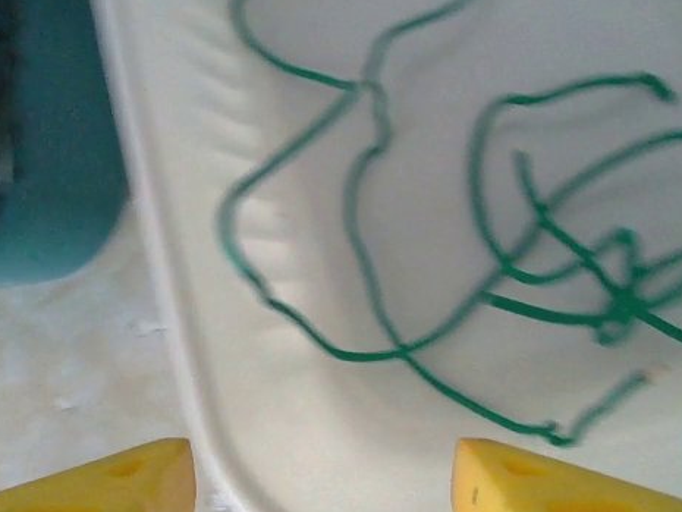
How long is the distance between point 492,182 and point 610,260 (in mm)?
42

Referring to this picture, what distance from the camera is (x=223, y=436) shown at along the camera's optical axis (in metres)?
0.14

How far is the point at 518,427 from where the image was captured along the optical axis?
0.18 meters

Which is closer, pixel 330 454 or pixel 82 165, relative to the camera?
pixel 330 454

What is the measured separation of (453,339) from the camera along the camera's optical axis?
186mm

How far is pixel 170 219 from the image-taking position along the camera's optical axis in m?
0.15

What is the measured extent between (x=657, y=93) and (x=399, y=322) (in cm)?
10.4

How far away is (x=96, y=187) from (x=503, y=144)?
143 mm

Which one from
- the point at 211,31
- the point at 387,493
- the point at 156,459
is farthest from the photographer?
the point at 211,31

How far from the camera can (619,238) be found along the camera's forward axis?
0.17m

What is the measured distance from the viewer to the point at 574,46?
182 mm

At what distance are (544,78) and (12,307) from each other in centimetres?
23.5

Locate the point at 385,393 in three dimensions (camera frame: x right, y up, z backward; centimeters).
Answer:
(1.4, -4.5, -19.1)

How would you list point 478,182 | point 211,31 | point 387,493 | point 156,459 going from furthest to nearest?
1. point 211,31
2. point 478,182
3. point 387,493
4. point 156,459

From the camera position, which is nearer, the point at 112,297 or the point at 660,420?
the point at 660,420

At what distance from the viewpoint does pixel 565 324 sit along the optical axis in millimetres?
175

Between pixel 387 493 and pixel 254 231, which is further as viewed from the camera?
pixel 254 231

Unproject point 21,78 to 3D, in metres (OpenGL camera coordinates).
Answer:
(-0.096, 0.053, -0.167)

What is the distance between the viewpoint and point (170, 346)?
0.22 meters

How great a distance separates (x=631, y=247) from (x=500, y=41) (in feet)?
0.26

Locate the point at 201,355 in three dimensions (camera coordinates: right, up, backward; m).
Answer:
(-0.036, -0.025, -0.146)

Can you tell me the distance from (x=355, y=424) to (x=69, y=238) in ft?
0.40

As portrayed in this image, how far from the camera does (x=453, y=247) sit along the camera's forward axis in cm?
18.9
